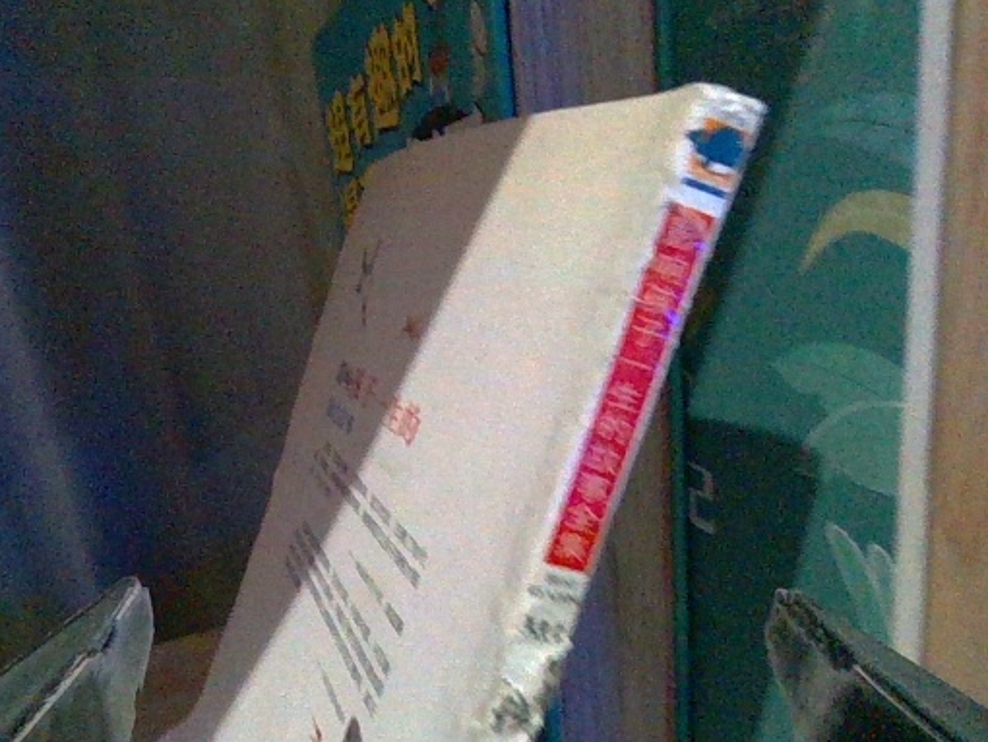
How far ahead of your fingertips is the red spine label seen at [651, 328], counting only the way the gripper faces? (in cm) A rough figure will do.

Approximately 1 centimetre.

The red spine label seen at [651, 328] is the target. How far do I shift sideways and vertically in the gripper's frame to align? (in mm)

Move the gripper 23 millimetres right and 35 millimetres up.

